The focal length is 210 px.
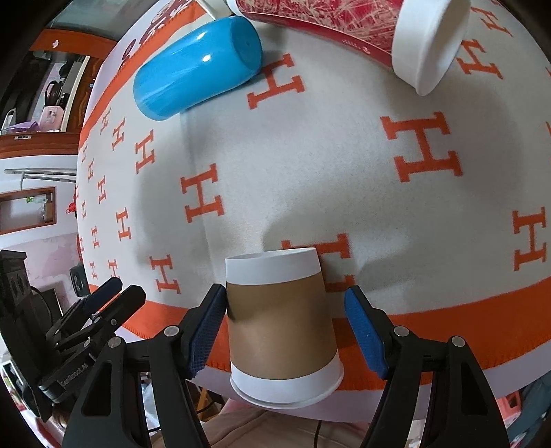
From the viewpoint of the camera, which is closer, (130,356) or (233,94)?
(130,356)

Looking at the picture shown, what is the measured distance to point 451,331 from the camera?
0.373 ft

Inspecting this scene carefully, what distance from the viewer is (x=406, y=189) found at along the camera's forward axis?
11.9cm

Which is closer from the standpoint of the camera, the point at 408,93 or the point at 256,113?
the point at 408,93

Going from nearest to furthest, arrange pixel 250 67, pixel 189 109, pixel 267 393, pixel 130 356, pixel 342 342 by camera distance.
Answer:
pixel 130 356 → pixel 267 393 → pixel 250 67 → pixel 342 342 → pixel 189 109

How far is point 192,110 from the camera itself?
0.175 metres

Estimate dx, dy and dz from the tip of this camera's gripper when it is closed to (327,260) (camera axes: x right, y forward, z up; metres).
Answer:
(0.029, 0.017, 0.020)

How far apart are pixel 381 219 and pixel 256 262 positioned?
3.33 inches

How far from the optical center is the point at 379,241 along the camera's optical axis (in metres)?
0.130

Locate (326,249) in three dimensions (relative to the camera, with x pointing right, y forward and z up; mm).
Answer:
(29, 145, -9)

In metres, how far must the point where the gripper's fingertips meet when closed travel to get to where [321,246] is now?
0.042

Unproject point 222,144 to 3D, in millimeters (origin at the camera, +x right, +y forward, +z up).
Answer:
(-54, 165, 80)

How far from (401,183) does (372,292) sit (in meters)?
0.077

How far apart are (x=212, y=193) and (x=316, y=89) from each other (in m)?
0.122

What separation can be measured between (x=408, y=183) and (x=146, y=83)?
22.1 cm

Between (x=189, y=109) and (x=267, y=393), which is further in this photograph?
(x=189, y=109)

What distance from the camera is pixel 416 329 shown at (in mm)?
126

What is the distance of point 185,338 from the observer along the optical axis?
2.92 inches

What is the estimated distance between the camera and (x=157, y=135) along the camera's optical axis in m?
0.199

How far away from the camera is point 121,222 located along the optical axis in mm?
254

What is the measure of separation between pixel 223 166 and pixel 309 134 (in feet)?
0.251

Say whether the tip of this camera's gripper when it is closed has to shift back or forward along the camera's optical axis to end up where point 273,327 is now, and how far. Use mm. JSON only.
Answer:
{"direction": "back", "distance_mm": 29}

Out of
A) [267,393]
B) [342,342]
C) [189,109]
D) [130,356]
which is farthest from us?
[189,109]

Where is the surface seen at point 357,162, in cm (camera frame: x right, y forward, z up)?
(4.8, 12.8, 4.9)

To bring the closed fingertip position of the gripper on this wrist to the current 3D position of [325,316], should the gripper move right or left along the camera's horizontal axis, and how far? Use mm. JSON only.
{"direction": "right", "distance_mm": 22}

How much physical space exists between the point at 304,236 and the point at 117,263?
33.3 cm

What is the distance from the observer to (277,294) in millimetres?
102
